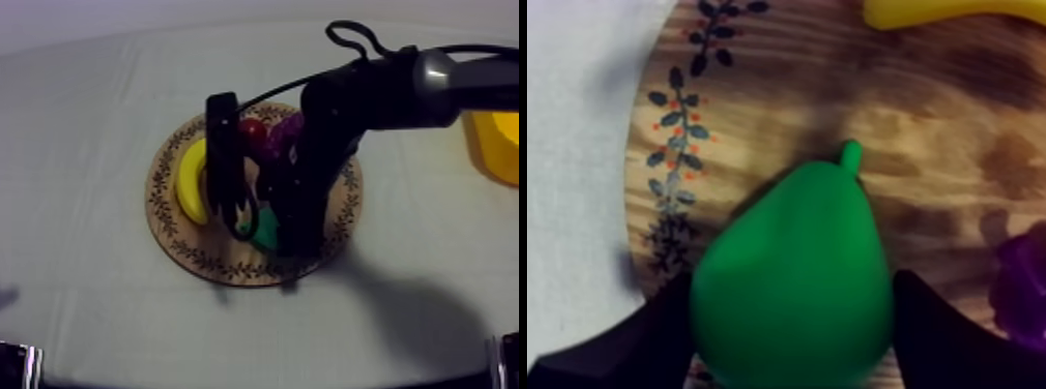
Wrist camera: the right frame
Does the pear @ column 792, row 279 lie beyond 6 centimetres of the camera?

Yes

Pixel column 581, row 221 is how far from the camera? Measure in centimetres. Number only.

16

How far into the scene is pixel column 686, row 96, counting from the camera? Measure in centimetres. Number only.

14

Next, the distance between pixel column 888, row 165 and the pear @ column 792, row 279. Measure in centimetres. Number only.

7

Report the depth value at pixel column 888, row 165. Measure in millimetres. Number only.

148

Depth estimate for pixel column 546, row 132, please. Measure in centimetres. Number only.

15

